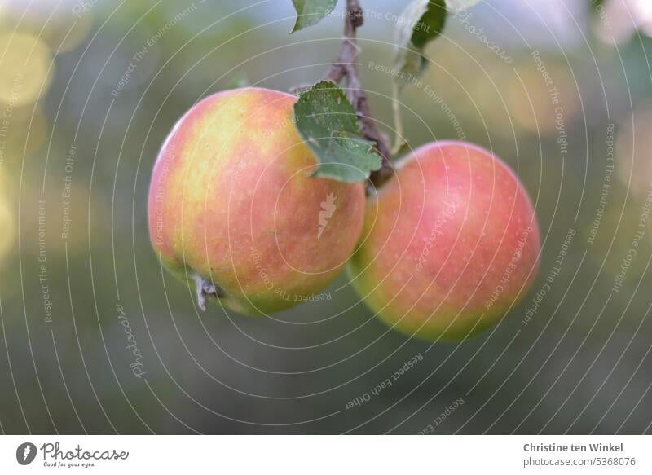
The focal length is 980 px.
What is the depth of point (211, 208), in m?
0.31
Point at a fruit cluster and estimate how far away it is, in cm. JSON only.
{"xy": [331, 224], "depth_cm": 32.0}
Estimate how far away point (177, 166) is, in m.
0.32
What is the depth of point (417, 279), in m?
0.35
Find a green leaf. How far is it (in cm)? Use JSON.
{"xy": [334, 134], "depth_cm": 30.0}
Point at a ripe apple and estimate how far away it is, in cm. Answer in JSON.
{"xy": [249, 204], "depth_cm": 30.9}
